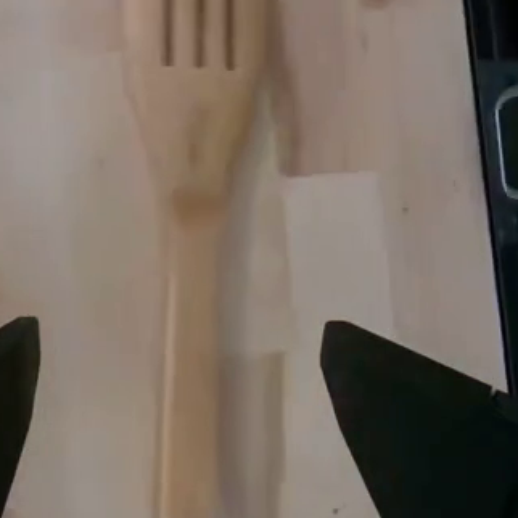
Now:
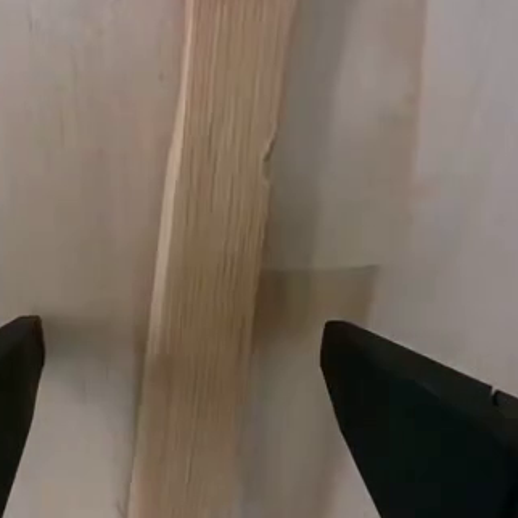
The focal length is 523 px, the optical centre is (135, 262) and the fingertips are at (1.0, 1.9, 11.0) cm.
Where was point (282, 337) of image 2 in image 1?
[234, 396]
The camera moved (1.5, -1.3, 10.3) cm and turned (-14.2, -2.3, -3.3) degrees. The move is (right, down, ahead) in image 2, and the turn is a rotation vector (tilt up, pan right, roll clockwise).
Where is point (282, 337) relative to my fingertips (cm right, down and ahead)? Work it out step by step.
Same point in image 1: (234, 396)
Lens distortion: small
Without the rotation = (234, 396) rotated by (14.2, 2.3, 3.3) degrees = (248, 270)
Disparity in y = 270 - 337 = -67 px
Pixels from centre = 270 - 262 = 8 px
Depth = (focal length * move down - pixels from centre * move ahead) / disparity = (523 * (-1.3) - 8 * 10.3) / (-67) = (-679.9 - 82.4) / (-67) = -762.3 / (-67) = 11.4 cm
Right of the camera = (x - centre x) * depth / focal length = (282 - 135) * 11.4 / 523 = 3.2 cm
Down from the camera = (y - centre y) * depth / focal length = (337 - 262) * 11.4 / 523 = 1.6 cm
Offset = (right, down, depth) - fingertips = (3.2, 1.6, 11.4) - (1.0, 1.9, 11.0) = (2.2, -0.3, 0.4) cm
Between the fingers? maybe
